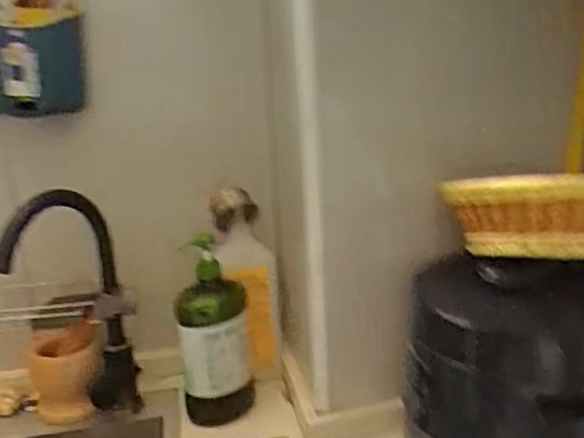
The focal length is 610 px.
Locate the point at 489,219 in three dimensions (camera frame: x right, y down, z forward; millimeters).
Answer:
(221, 0, 678)

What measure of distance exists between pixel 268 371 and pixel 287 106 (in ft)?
1.521

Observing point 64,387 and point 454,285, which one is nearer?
point 454,285

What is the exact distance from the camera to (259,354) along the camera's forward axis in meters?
1.030

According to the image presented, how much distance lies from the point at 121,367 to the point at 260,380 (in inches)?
9.08

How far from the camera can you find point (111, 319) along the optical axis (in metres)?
0.921

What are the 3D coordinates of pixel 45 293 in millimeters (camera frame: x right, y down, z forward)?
(-375, 114, 952)

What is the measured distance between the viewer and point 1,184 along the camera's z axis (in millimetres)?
922

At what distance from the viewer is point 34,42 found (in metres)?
0.835

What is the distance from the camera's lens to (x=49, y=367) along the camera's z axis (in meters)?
0.917

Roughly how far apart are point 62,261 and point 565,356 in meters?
0.687

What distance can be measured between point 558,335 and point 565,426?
0.096 meters

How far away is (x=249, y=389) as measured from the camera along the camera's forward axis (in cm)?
87.3

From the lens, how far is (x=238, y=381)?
875 millimetres

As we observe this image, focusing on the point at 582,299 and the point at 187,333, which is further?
the point at 187,333

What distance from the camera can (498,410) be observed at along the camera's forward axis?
2.040 ft

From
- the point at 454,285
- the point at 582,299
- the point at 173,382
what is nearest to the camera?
the point at 582,299

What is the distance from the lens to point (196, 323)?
0.904 m

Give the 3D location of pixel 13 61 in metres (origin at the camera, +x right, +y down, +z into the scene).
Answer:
(-0.360, -0.204, 0.805)

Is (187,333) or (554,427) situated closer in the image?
(554,427)

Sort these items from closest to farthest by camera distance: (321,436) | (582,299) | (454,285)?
(582,299)
(454,285)
(321,436)

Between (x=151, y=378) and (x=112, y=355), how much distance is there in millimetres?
137

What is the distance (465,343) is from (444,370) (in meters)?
0.038
